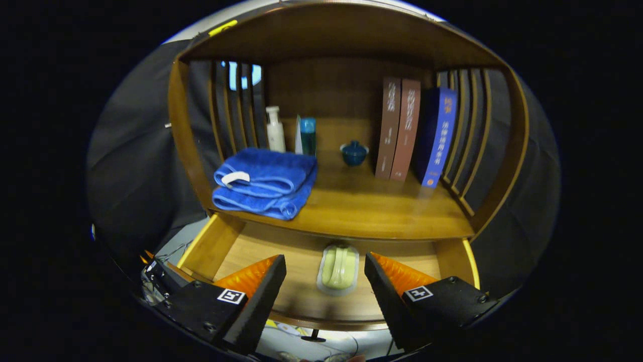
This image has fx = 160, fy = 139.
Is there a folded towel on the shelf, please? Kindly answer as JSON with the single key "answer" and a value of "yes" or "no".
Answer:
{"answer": "yes"}
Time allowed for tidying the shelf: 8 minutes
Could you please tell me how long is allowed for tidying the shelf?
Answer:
8 minutes
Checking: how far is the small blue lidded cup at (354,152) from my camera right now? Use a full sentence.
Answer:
In camera coordinates, the small blue lidded cup at (354,152) has a depth of 39.6 cm.
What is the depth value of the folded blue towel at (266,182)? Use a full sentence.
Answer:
As far as I can tell, the folded blue towel at (266,182) is 26.8 cm from the camera.
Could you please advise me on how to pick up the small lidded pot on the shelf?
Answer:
Grip it gently around its body rather than by the lid, so the lid doesn't fall off.
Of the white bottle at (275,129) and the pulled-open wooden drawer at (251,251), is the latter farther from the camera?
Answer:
no
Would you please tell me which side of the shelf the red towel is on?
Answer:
The left, but the towel is blue.
